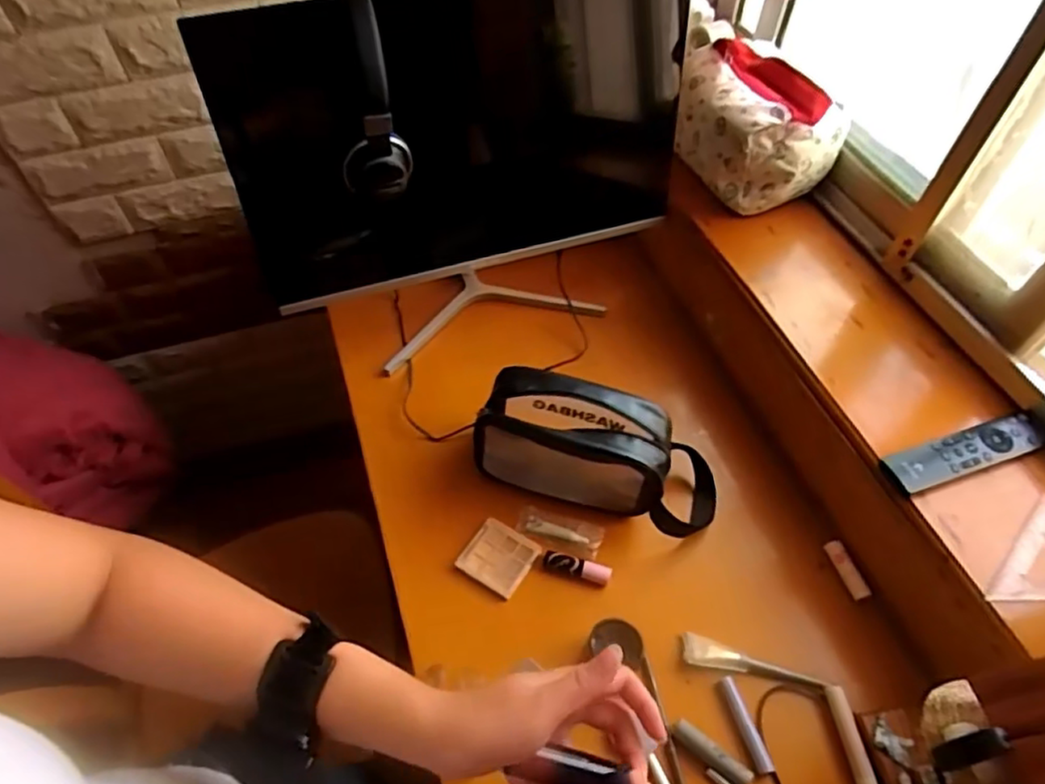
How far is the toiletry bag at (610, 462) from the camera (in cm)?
72.5
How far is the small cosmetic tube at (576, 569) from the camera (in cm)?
69.8
